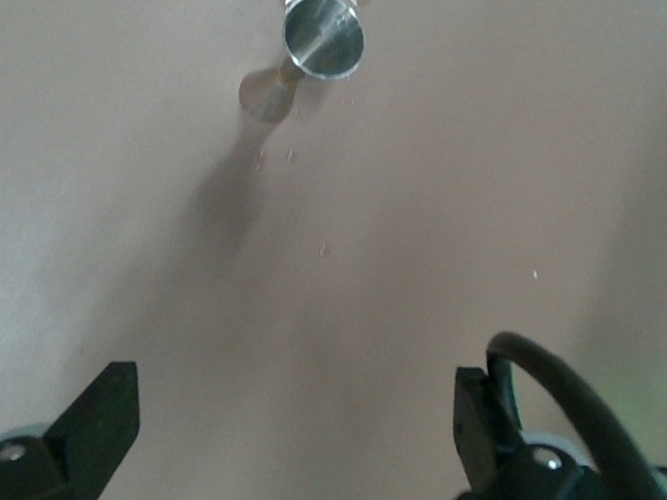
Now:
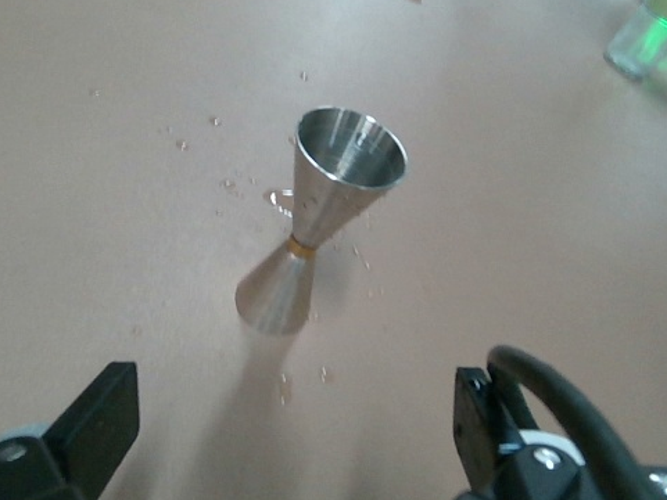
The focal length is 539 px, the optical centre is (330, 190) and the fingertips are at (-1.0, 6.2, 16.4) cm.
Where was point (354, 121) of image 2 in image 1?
[336, 6]
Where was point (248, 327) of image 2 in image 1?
[244, 112]
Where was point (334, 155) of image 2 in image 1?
[316, 28]
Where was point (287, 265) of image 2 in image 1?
[275, 86]
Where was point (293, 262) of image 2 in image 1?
[279, 86]
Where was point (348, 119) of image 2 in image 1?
[331, 4]
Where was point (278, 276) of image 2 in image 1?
[268, 89]
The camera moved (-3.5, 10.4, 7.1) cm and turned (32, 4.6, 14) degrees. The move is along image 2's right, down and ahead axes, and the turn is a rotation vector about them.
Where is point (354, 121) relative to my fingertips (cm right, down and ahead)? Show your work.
Same point in image 1: (336, 6)
Lens distortion: small
With the camera's turn undone = (336, 6) rotated by (-32, -4.6, -14) degrees = (286, 322)
Disparity in y = 322 - 121 = 201 px
Pixels from centre = 322 - 190 = 132 px
Depth = (focal length * move down - pixels from centre * move ahead) / disparity = (539 * 10.4 - 132 * 7.1) / 201 = (5605.6 - 937.2) / 201 = 4668.4 / 201 = 23.2 cm
Right of the camera = (x - centre x) * depth / focal length = (354 - 330) * 23.2 / 539 = 1.0 cm
Down from the camera = (y - centre y) * depth / focal length = (121 - 190) * 23.2 / 539 = -3.0 cm
From the fingertips = (right, down, depth) - fingertips = (1.0, -3.0, 23.2) - (-1.0, 6.2, 16.4) = (2.0, -9.2, 6.8) cm
Between the fingers? no
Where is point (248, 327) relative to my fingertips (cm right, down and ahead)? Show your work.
Same point in image 1: (244, 112)
Lens distortion: small
With the camera's turn undone = (244, 112) rotated by (-32, -4.6, -14) degrees = (210, 459)
Disparity in y = 459 - 327 = 132 px
Pixels from centre = 459 - 190 = 269 px
Depth = (focal length * move down - pixels from centre * move ahead) / disparity = (539 * 10.4 - 269 * 7.1) / 132 = (5605.6 - 1909.9) / 132 = 3695.7 / 132 = 28.0 cm
Right of the camera = (x - centre x) * depth / focal length = (248 - 330) * 28.0 / 539 = -4.3 cm
Down from the camera = (y - centre y) * depth / focal length = (327 - 190) * 28.0 / 539 = 7.1 cm
From the fingertips = (right, down, depth) - fingertips = (-4.3, 7.1, 28.0) - (-1.0, 6.2, 16.4) = (-3.3, 0.9, 11.6) cm
Between the fingers? no
